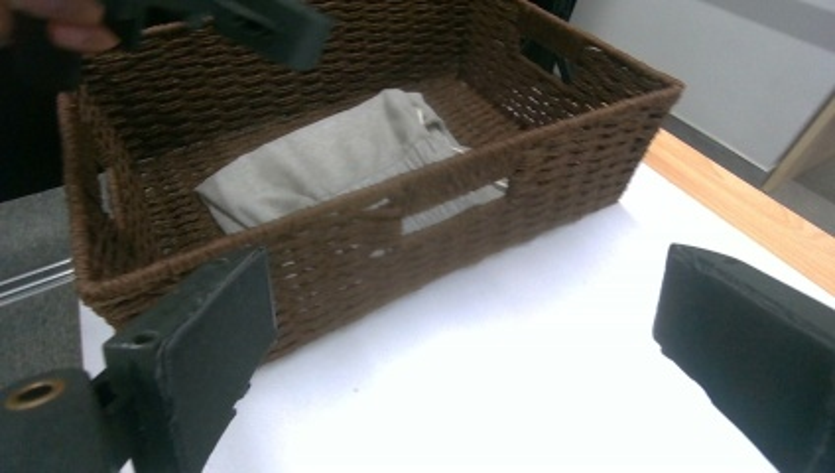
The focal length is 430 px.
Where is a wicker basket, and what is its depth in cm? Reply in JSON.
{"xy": [178, 103], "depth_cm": 38.9}
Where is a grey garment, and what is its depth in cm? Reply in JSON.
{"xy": [386, 136], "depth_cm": 39.1}
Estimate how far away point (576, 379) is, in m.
0.28
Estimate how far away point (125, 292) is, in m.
0.18
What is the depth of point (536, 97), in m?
0.43
